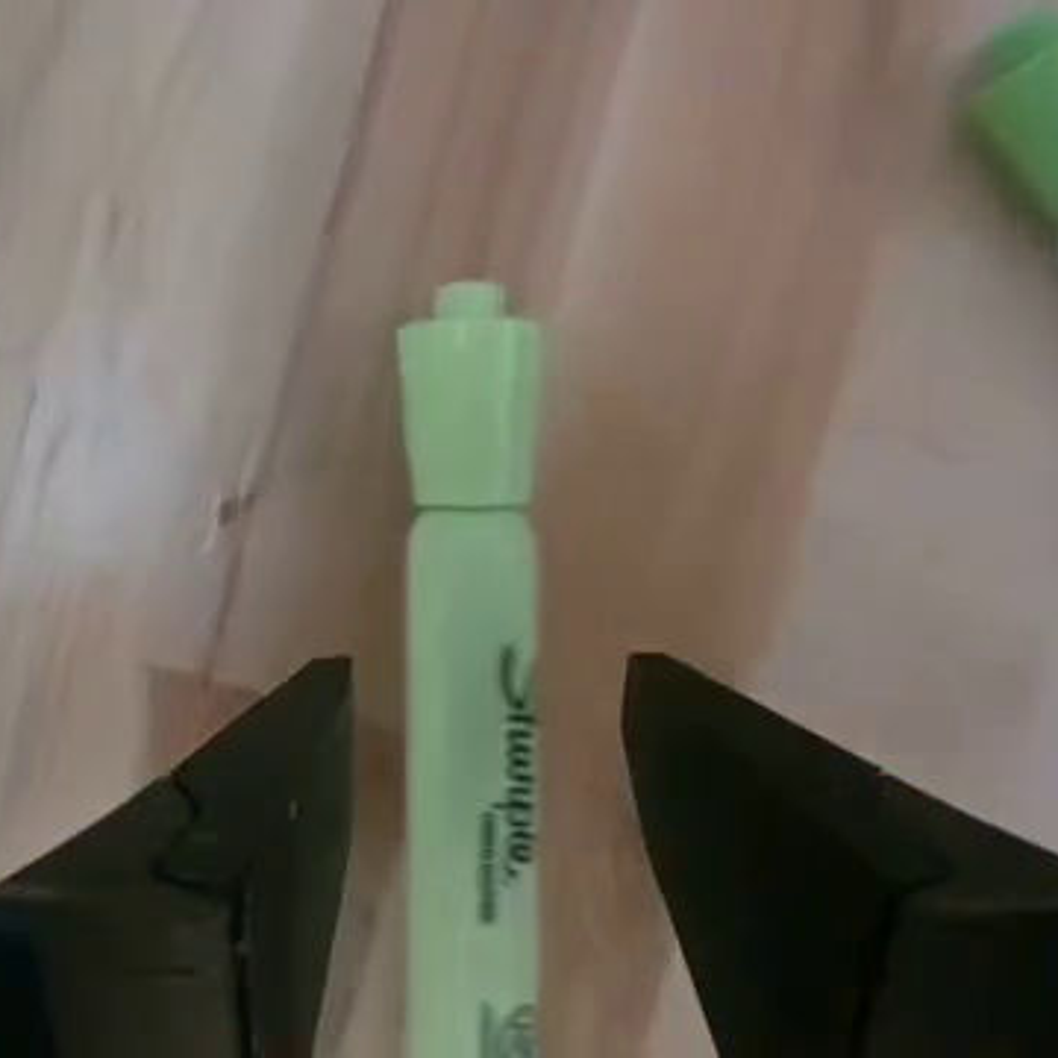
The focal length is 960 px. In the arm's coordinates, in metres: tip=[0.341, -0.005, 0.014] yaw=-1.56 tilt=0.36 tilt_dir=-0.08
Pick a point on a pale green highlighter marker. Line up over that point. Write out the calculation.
Pale green highlighter marker: at (468, 351)
Going straight down, the gripper lands at: (489, 691)
Offset right in the picture ≈ -0.003 m
Offset up in the picture ≈ 0.043 m
Picture right, in the arm's axes = (cos(yaw), sin(yaw)) = (cos(-1.56), sin(-1.56)) = (0.011, -1.000)
Picture up, in the arm's axes = (-sin(yaw), cos(yaw)) = (1.000, 0.011)
Move = offset right × picture right + offset up × picture up = -0.003 × (0.011, -1.000) + 0.043 × (1.000, 0.011) = (0.043, 0.003) m
Target = tip + move = (0.341, -0.005) + (0.043, 0.003) = (0.384, -0.002) m
Distance to move = √(0.043² + 0.003²) = 0.043 m
Lined up before the move (within 0.02 m)? 0.043 ≥ 0.02, so no
